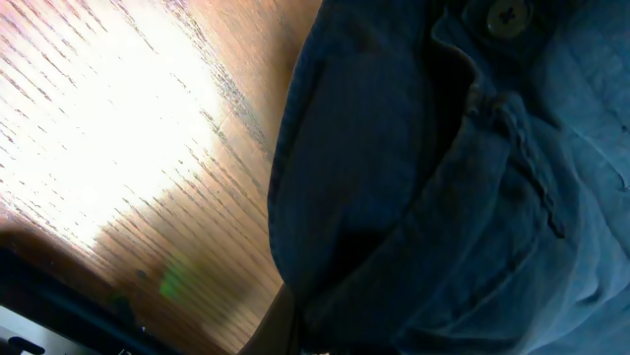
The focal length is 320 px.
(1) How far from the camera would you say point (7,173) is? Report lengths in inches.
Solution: 5.5 in
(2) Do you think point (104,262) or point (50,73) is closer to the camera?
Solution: point (50,73)
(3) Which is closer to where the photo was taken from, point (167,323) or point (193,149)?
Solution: point (193,149)
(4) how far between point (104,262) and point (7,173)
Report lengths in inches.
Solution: 2.4 in
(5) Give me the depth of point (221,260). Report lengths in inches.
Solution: 7.2 in
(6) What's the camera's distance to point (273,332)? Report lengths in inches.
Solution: 2.4 in
